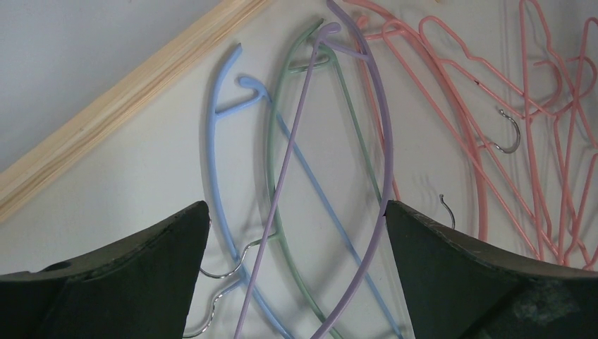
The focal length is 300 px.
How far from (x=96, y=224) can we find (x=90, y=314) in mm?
256

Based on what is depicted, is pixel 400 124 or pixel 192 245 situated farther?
pixel 400 124

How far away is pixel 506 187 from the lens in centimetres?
37.6

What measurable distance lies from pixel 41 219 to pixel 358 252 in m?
0.304

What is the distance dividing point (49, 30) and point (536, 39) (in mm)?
578

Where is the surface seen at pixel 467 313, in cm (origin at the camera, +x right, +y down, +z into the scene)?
(4.3, 3.7, 7.8)

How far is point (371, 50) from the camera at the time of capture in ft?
1.173

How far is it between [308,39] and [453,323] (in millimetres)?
322

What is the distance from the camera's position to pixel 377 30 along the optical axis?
361 millimetres

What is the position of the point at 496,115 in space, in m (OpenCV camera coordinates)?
(0.250, -0.071, 0.384)

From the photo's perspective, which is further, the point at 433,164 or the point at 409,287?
the point at 433,164

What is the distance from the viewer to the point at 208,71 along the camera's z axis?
1.030 feet

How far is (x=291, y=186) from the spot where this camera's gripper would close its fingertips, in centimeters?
17.1

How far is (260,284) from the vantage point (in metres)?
0.303

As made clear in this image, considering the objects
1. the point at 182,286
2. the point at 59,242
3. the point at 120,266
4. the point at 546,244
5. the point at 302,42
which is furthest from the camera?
the point at 546,244

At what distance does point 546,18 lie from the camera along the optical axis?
418mm

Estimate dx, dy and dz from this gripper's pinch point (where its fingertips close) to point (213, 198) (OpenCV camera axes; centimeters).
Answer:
(-8.5, 1.0, 15.1)

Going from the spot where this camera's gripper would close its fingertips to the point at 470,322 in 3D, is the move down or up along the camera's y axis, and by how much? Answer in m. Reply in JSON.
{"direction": "down", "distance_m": 0.021}

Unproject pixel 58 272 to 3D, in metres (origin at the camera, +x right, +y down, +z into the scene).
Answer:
(-0.055, 0.023, 0.068)

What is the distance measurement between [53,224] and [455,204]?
0.415 metres

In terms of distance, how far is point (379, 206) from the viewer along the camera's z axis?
338 mm

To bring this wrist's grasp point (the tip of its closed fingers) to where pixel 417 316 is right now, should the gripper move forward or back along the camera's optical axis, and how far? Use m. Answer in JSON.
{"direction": "back", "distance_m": 0.038}

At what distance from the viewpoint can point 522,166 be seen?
0.384 meters

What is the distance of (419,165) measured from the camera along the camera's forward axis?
35.4 cm

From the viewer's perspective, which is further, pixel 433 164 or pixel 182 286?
pixel 433 164

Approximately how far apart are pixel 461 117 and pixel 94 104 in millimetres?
389

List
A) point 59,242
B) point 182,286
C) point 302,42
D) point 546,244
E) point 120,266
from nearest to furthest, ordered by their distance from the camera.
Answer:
point 120,266 < point 182,286 < point 59,242 < point 302,42 < point 546,244
